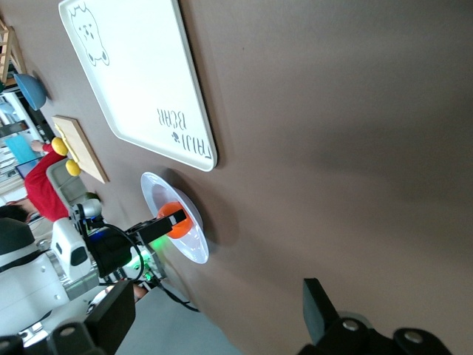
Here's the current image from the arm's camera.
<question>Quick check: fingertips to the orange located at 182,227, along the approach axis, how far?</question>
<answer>15.4 in</answer>
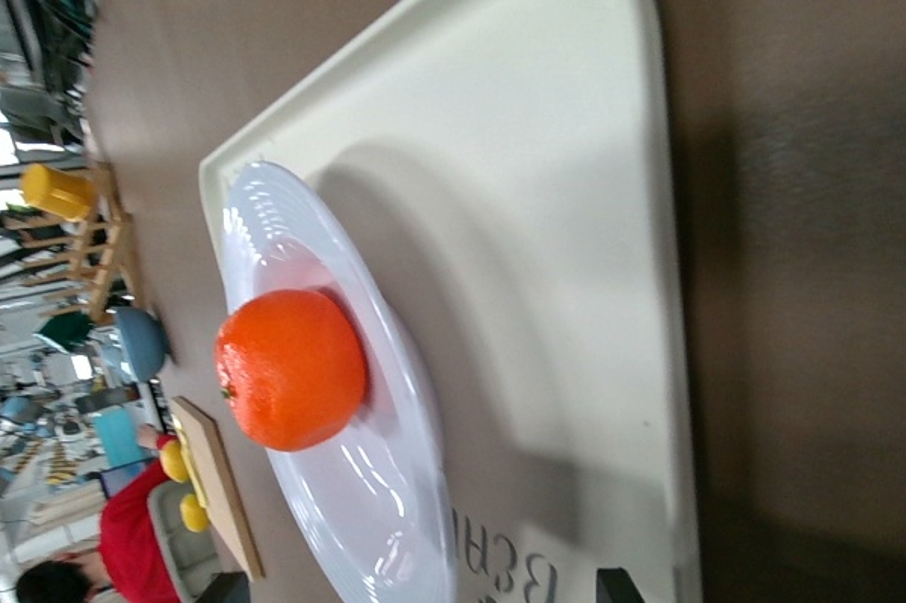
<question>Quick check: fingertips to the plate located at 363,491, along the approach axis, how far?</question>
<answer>5.0 in</answer>
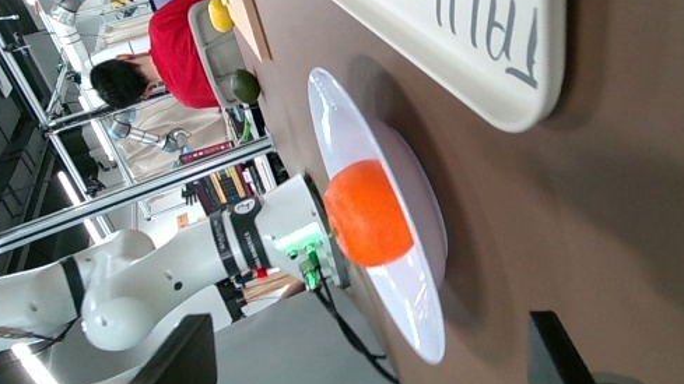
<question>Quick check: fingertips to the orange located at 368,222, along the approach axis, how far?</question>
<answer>7.4 in</answer>
